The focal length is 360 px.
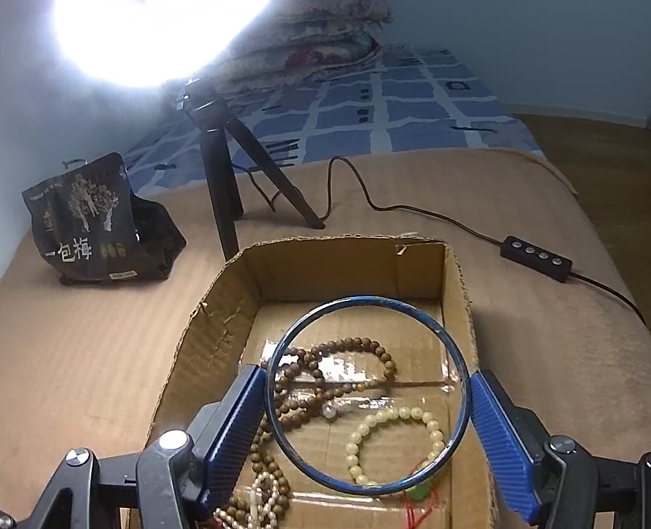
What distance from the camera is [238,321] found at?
10.72 inches

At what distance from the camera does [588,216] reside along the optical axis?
0.809m

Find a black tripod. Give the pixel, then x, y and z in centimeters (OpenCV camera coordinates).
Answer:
[229, 176], at (-9.2, -8.3, 32.0)

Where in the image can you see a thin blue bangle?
[304, 465]

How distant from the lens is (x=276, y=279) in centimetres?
28.9

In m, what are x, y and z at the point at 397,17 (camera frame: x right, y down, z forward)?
(0.263, -1.016, 1.174)

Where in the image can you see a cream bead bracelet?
(396, 444)

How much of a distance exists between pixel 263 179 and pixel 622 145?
1.528 metres

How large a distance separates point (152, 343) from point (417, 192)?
1.091 ft

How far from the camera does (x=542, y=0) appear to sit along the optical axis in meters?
0.972

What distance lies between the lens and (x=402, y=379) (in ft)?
0.744

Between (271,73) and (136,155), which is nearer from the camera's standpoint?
(136,155)

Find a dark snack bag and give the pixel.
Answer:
(96, 222)

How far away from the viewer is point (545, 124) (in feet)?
4.147

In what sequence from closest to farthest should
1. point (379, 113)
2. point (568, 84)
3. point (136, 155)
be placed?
point (379, 113) < point (136, 155) < point (568, 84)

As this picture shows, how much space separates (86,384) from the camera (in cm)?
28.3

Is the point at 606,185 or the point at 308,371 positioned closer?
the point at 308,371

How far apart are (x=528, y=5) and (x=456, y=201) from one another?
1381 mm

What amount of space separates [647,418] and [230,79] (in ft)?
3.868

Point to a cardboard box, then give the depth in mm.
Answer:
(223, 315), 259 mm

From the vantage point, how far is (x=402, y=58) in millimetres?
1082

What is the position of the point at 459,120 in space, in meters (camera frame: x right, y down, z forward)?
(0.239, -0.266, 0.580)
